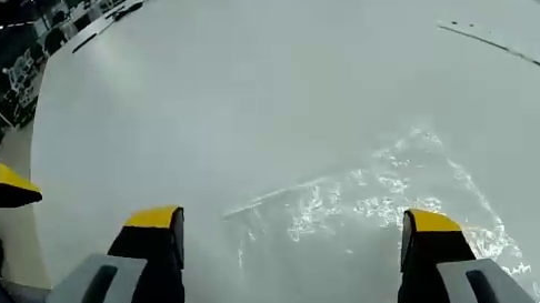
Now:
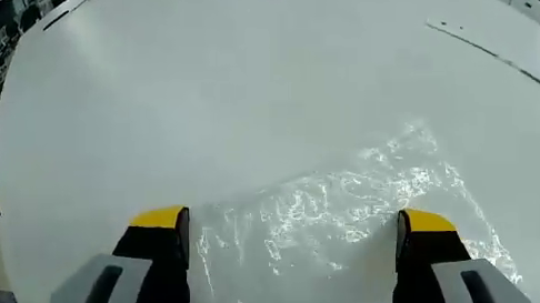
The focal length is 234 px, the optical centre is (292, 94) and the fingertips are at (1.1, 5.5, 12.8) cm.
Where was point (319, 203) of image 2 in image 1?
[330, 204]
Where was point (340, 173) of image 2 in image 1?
[350, 175]
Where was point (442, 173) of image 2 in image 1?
[448, 170]
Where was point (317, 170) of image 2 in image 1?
[328, 172]
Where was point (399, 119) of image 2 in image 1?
[407, 122]
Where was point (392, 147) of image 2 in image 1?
[400, 147]
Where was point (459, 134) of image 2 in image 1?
[466, 132]
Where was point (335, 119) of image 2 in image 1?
[347, 126]
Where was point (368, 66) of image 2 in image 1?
[379, 73]
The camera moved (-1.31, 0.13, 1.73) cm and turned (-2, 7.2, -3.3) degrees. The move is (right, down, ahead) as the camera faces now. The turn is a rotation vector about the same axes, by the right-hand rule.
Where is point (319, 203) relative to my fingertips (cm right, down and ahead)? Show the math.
Match in image 1: (330, 204)
Lens distortion: small
With the camera's turn undone = (330, 204) rotated by (2, -7.2, 3.3) degrees = (294, 194)
Disparity in x = 294 - 319 = -25 px
Pixels from centre = 294 - 292 = 2 px
Depth = (focal length * move right - pixels from centre * move ahead) / disparity = (234 * (-1.31) - 2 * 1.73) / (-25) = (-306.54 - 3.46) / (-25) = -310 / (-25) = 12.4 cm
Right of the camera ~ 1.6 cm
Down from the camera ~ 6.3 cm
Offset = (right, down, depth) - fingertips = (1.6, 6.3, 12.4) - (1.1, 5.5, 12.8) = (0.5, 0.8, -0.4) cm
Between the fingers? yes
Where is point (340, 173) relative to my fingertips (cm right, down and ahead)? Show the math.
Match in image 1: (350, 175)
Lens distortion: small
With the camera's turn undone = (350, 175) rotated by (2, -7.2, 3.3) degrees = (315, 167)
Disparity in x = 315 - 340 = -25 px
Pixels from centre = 315 - 292 = 23 px
Depth = (focal length * move right - pixels from centre * move ahead) / disparity = (234 * (-1.31) - 23 * 1.73) / (-25) = (-306.54 - 39.79) / (-25) = -346.33 / (-25) = 13.9 cm
Right of the camera ~ 3.0 cm
Down from the camera ~ 5.0 cm
Offset = (right, down, depth) - fingertips = (3.0, 5.0, 13.9) - (1.1, 5.5, 12.8) = (1.9, -0.5, 1.1) cm
Between the fingers? maybe
